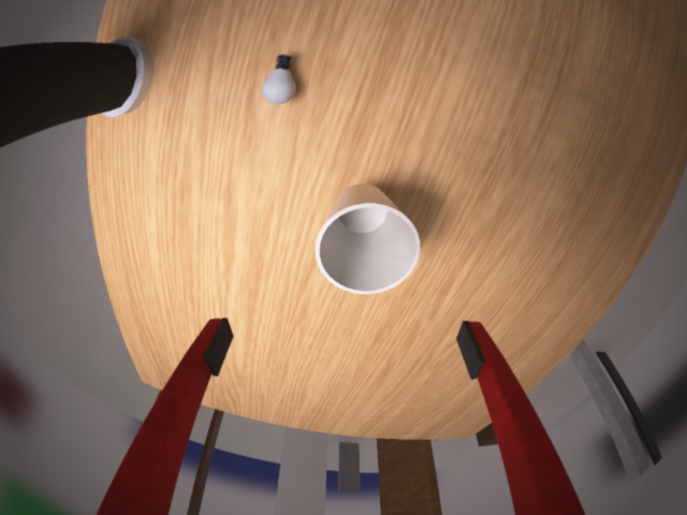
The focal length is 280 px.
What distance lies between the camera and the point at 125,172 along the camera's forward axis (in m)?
0.251

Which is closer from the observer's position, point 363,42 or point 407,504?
point 363,42

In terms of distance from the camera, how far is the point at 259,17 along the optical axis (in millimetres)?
177

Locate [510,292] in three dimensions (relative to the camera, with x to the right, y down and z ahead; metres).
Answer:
(0.237, 0.049, 0.343)

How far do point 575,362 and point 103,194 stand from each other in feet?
8.656

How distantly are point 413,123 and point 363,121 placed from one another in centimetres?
4.8

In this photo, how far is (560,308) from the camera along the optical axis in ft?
1.199

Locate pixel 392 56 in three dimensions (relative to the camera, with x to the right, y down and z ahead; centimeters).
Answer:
(4.4, -18.0, 20.0)

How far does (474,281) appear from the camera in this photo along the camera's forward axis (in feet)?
1.090

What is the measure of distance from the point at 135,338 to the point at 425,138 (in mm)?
576

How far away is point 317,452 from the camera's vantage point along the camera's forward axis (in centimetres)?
137.5

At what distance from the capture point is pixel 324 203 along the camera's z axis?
0.279 m

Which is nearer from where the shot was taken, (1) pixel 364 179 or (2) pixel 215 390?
(1) pixel 364 179

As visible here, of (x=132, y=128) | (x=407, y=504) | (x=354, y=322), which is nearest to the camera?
(x=132, y=128)

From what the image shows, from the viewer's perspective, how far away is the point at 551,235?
0.294 metres

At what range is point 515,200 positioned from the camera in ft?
0.889

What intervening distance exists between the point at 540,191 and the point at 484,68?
156 millimetres
